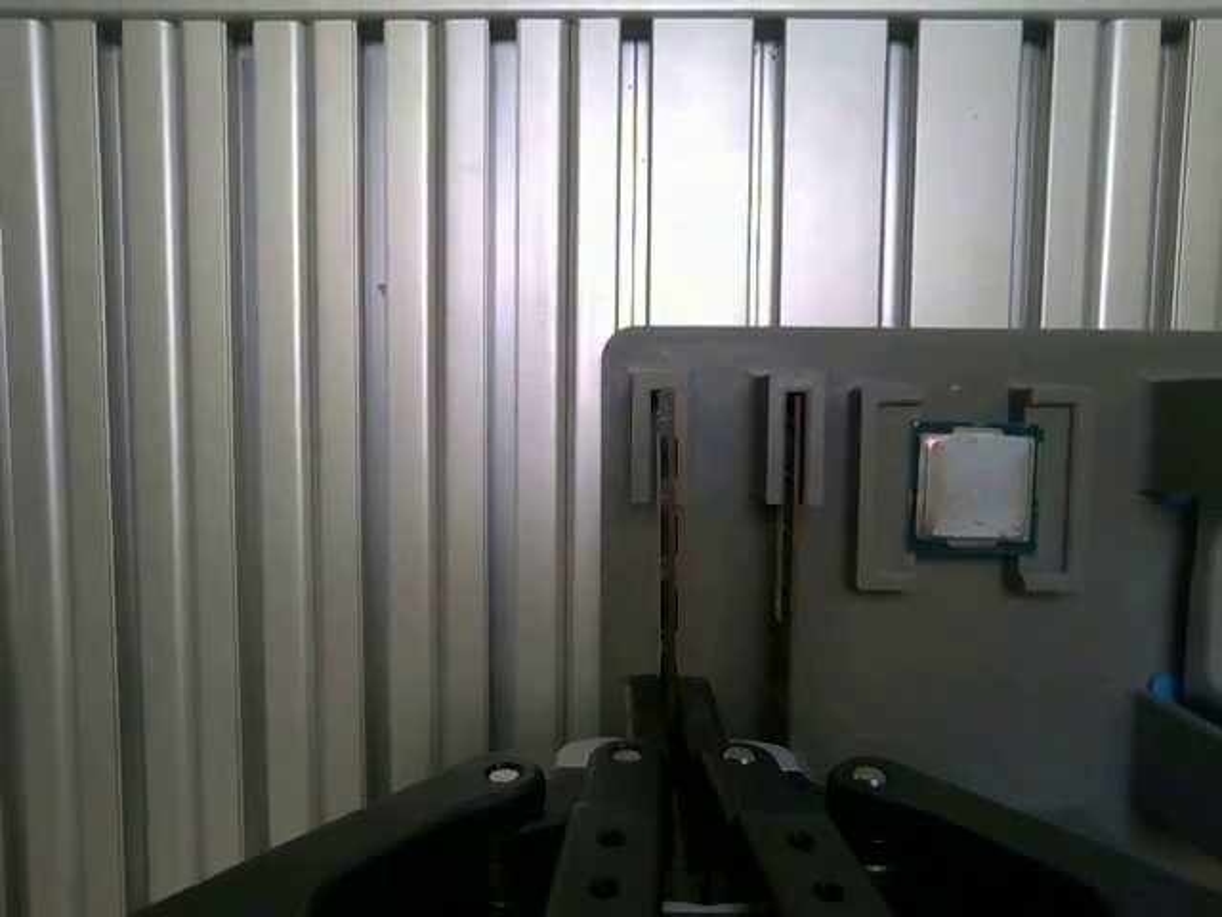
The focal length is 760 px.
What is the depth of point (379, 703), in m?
0.24
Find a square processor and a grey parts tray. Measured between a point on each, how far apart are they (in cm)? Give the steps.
Square processor: pixel (974, 469), depth ≈ 20.7 cm
Grey parts tray: pixel (990, 673), depth ≈ 22.3 cm
Difference in the image plane ≈ 6.2 cm
Depth difference = 22.3 − 20.7 = 1.6 cm
Total distance = √(difference in the image plane² + depth difference²) = √(6.2² + 1.6²) = 6.4 cm
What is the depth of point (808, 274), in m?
0.22
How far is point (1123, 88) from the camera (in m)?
0.22
